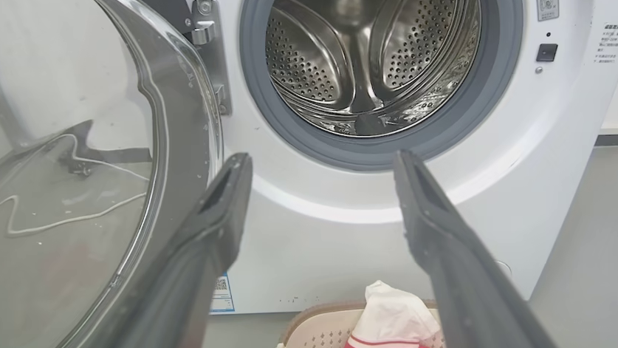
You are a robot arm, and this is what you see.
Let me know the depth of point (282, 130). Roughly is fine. 0.49 metres
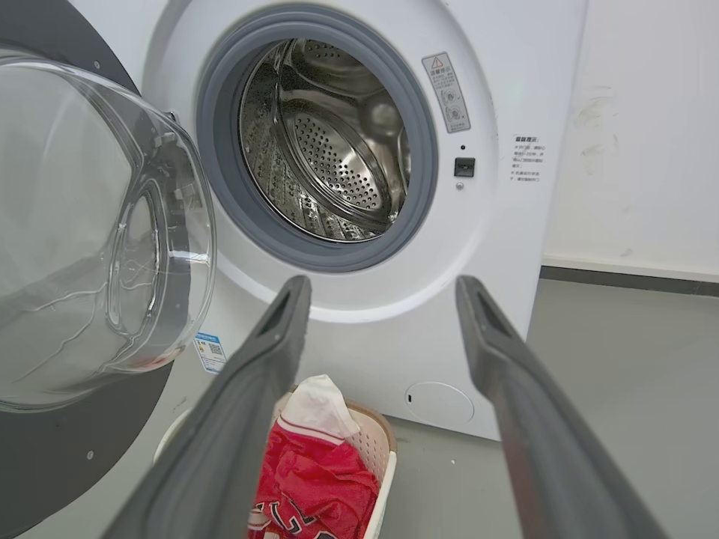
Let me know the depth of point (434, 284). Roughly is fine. 0.50 metres
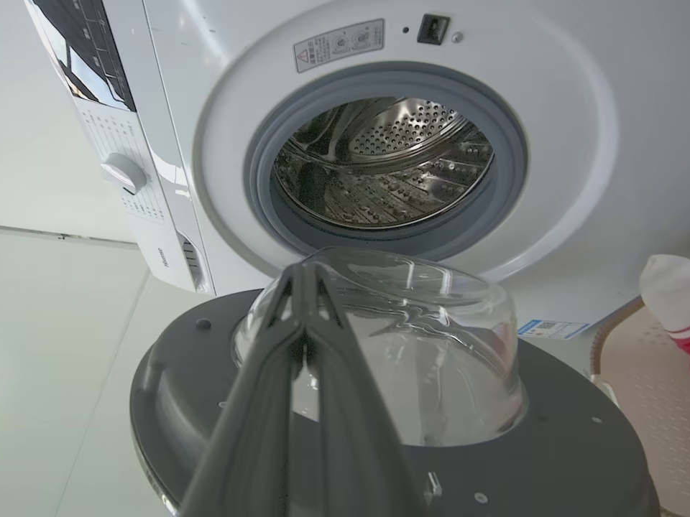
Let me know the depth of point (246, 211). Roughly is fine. 0.50 metres
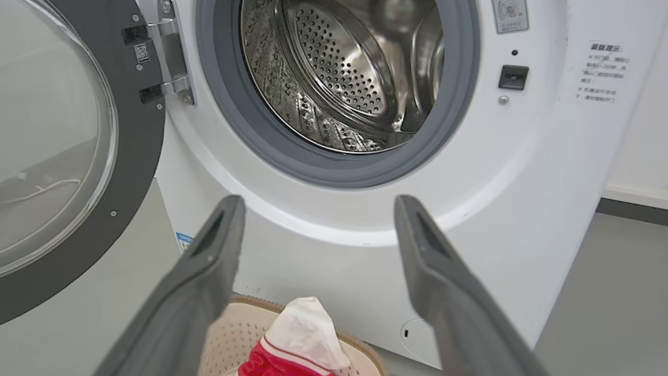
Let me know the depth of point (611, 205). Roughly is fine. 0.94 metres
